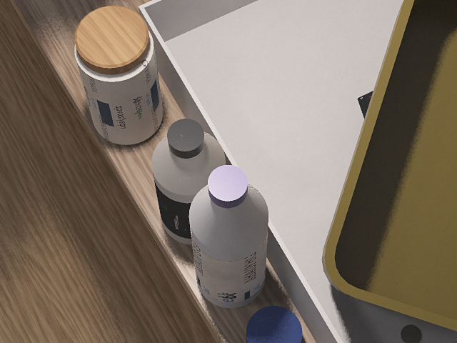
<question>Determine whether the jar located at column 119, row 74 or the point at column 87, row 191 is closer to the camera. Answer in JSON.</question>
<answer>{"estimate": "jar located at column 119, row 74"}</answer>
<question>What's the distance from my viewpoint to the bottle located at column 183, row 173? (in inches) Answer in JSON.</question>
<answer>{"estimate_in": 33.4}</answer>
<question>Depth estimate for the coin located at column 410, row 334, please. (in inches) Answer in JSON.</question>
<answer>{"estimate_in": 36.0}</answer>
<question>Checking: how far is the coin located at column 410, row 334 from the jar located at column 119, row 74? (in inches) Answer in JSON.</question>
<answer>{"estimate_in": 13.6}</answer>
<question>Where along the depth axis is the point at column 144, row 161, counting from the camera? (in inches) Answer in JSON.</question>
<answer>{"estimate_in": 39.4}</answer>
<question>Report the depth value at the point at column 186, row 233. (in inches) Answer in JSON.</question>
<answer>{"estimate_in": 36.9}</answer>
